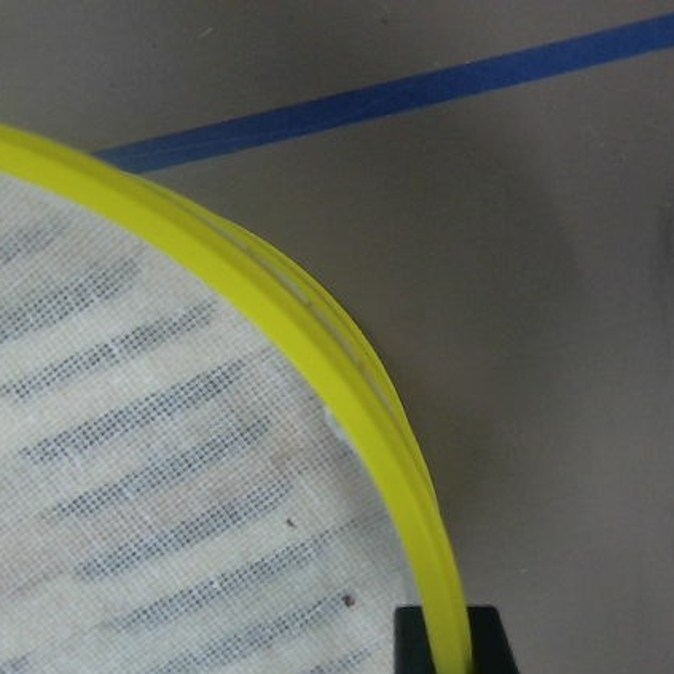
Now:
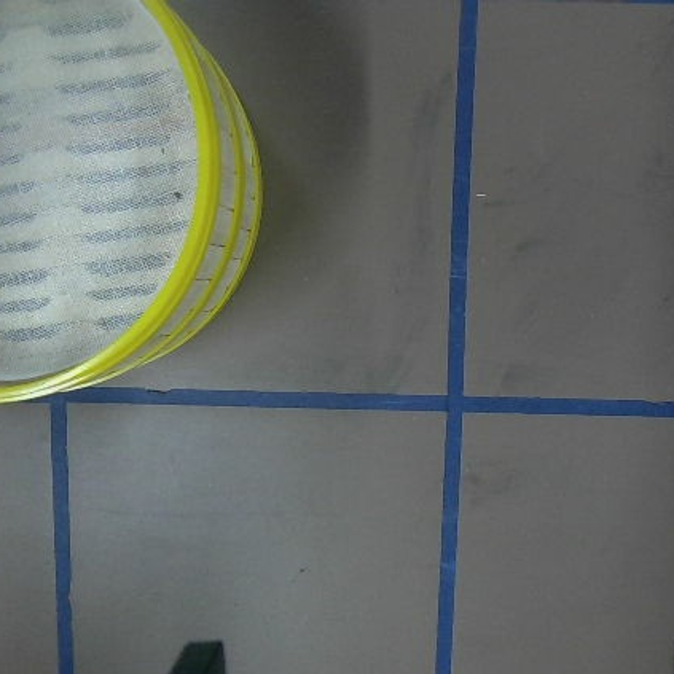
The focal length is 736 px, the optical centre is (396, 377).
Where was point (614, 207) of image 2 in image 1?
out of view
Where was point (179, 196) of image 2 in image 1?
[345, 606]
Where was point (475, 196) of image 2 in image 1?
out of view
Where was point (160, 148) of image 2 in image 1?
[283, 518]
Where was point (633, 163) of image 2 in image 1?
out of view
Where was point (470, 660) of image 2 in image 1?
out of view
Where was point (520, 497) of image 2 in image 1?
out of view
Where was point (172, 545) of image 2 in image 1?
out of view
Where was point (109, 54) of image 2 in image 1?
[129, 357]
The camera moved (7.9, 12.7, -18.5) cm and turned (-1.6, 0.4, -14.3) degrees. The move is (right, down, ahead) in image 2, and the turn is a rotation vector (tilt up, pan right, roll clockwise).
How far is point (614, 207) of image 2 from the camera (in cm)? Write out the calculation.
Same point in image 1: out of view, so can't triangulate
Depth by eye ≈ 43.0 cm
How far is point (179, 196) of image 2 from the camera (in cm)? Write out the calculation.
Same point in image 1: (345, 606)
Lens distortion: small
With the camera's turn undone = (345, 606) rotated by (1.6, -0.4, 14.3) degrees = (288, 564)
Parallax in y = 564 - 196 = 368 px
Pixels from centre = 564 - 377 = 187 px
Depth = (focal length · move down - pixels from centre · move ahead) / parallax = (736 · 12.7 - 187 · (-18.5)) / 368 = (9347.2 - (-3459.5)) / 368 = 12806.7 / 368 = 34.8 cm
